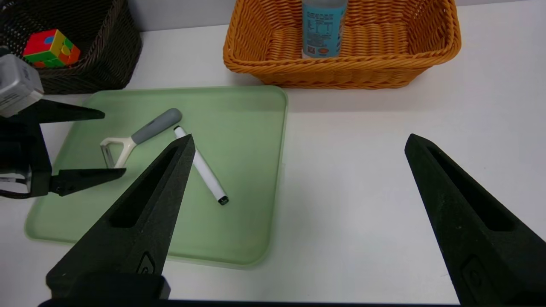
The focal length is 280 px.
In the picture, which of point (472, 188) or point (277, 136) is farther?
point (277, 136)

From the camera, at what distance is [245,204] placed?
1.210ft

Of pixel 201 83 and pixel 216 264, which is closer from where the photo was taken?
pixel 216 264

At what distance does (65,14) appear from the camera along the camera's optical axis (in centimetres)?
54.4

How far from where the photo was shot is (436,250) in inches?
11.93

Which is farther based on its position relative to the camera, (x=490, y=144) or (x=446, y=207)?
(x=490, y=144)

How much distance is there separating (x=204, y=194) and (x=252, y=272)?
0.411 feet

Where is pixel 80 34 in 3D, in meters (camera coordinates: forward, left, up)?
(0.579, 0.411, 0.255)

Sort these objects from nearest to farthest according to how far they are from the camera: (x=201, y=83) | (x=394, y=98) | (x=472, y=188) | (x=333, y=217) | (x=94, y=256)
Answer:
(x=94, y=256) → (x=472, y=188) → (x=333, y=217) → (x=394, y=98) → (x=201, y=83)

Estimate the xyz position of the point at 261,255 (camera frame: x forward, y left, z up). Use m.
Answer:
(0.337, 0.016, -0.122)

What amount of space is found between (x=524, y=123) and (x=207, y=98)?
0.450 m

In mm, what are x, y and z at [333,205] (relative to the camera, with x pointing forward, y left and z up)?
(347, -73, -63)

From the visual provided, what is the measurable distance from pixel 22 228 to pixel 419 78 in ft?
2.108

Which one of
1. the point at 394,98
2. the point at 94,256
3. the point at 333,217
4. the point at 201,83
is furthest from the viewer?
the point at 201,83

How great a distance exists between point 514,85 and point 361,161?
0.237 meters

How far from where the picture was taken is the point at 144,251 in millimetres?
73

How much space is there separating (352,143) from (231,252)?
0.214m

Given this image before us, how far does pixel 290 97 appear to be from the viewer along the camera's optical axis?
0.436 meters

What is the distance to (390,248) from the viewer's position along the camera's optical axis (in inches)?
12.31

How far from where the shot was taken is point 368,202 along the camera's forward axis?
341 mm

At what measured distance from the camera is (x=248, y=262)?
335 mm

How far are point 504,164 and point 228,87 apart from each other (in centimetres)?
39.5

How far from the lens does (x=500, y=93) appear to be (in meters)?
0.372
